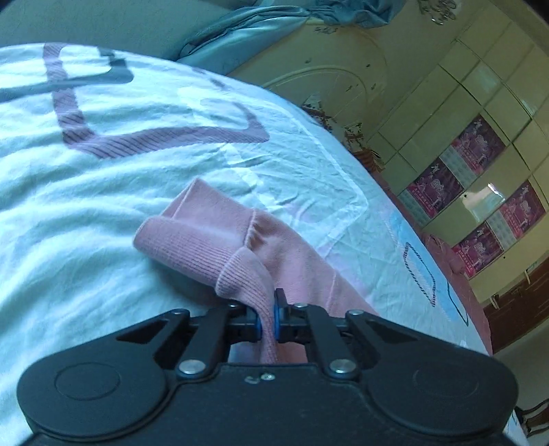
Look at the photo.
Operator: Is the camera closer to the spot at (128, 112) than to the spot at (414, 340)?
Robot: No.
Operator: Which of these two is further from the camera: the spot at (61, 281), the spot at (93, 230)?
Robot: spot at (93, 230)
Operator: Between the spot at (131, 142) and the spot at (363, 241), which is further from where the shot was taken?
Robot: spot at (363, 241)
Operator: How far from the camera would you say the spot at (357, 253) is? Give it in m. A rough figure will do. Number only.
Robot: 0.28
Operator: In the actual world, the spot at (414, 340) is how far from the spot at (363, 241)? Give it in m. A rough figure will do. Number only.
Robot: 0.25
